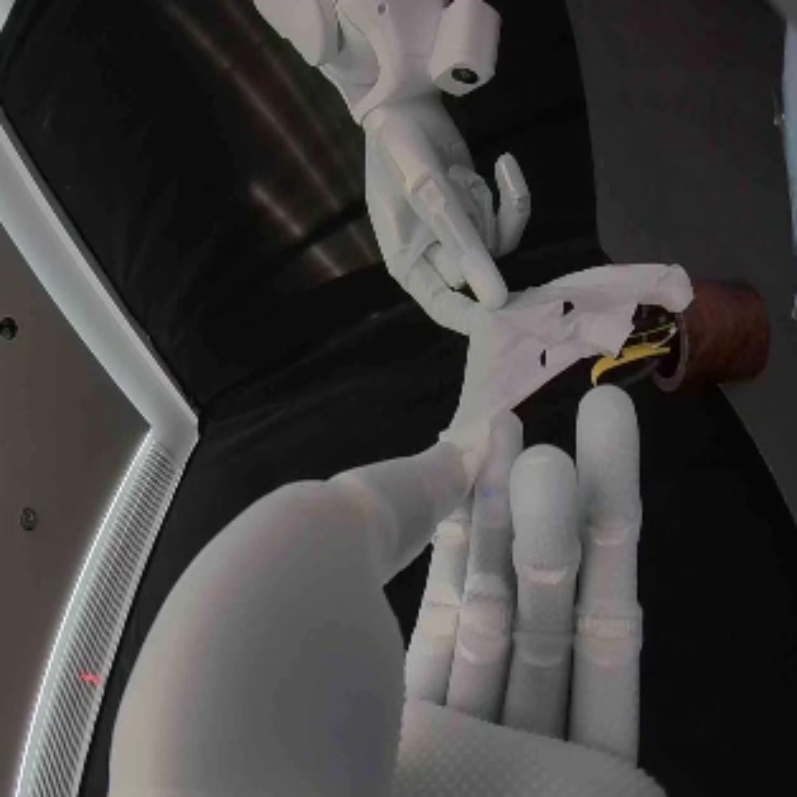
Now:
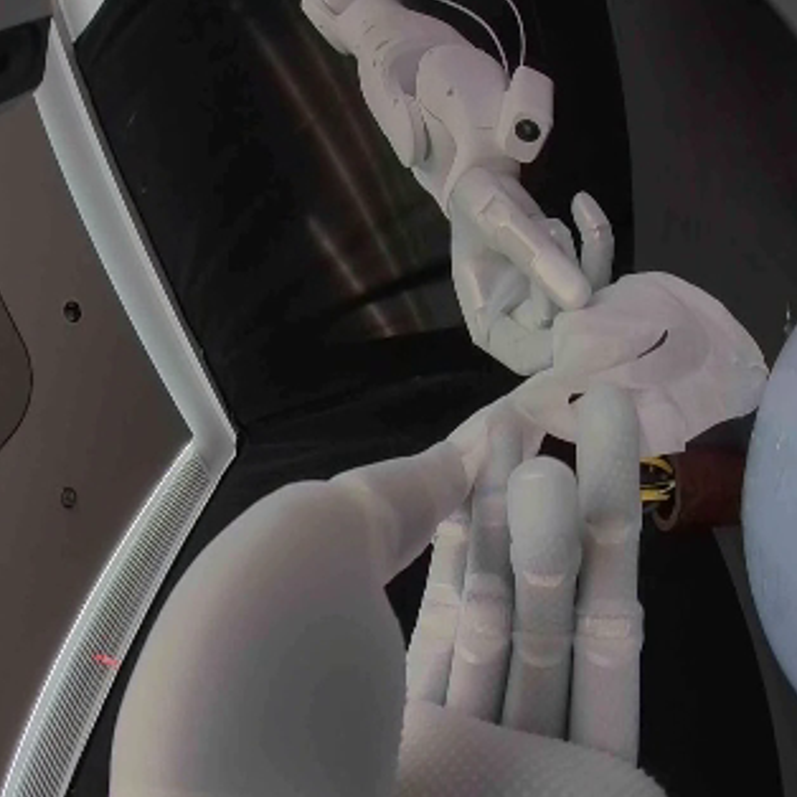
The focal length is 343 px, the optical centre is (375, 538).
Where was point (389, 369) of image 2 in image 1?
[344, 311]
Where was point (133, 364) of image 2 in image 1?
[78, 367]
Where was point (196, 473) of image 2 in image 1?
[160, 465]
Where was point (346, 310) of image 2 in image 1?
[289, 259]
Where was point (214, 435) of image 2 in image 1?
[174, 421]
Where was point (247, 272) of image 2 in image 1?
[182, 244]
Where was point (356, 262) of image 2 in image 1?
[293, 205]
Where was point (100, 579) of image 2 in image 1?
[73, 596]
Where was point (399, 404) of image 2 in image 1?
[359, 346]
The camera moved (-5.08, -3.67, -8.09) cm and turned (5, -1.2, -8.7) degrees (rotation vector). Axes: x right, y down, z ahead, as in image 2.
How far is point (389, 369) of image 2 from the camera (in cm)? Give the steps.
Match in image 1: (344, 311)
Lens distortion: too large to triangulate
Estimated depth ~ 127.7 cm
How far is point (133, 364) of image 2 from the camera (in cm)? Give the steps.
Match in image 1: (78, 367)
Lens distortion: too large to triangulate
Estimated depth ~ 109.3 cm
